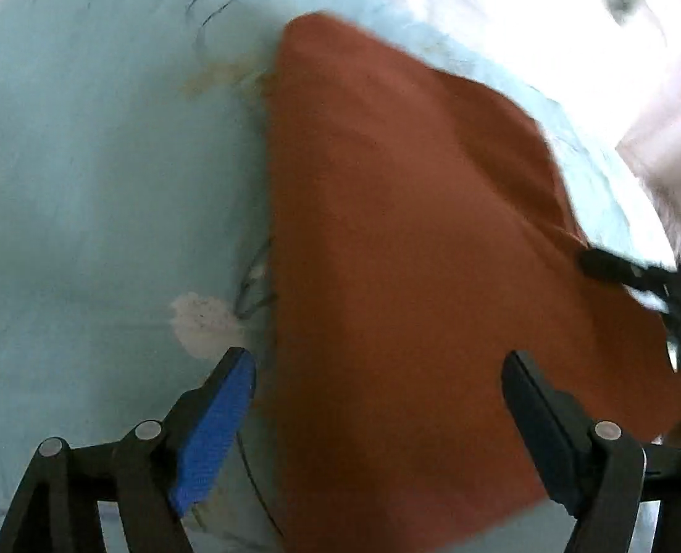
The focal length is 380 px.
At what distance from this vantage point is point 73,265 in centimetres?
12.5

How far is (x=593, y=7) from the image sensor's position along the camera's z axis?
343 mm

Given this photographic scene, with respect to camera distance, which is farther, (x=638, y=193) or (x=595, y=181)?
(x=638, y=193)

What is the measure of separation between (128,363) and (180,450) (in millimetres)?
70

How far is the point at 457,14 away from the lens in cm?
34.1

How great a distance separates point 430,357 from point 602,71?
620 mm

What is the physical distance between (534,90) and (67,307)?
1.852 feet

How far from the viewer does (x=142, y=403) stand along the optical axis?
4.61 inches

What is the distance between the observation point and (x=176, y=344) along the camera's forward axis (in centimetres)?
13.5

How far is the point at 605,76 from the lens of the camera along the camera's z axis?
0.466m

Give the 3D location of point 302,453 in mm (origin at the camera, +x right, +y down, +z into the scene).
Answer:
(-15, 66, 131)

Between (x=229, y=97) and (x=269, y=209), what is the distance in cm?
7.3

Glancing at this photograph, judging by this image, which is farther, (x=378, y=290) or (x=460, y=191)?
(x=460, y=191)

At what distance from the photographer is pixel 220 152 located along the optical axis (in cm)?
18.1

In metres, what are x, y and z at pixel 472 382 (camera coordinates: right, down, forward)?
(0.056, 0.047, 0.154)

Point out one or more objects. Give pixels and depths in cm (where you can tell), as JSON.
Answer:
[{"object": "light blue flowered bedsheet", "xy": [47, 145]}, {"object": "orange-brown knitted garment", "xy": [423, 268], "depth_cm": 16.9}]

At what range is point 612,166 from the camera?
476mm

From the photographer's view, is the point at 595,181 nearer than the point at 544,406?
No
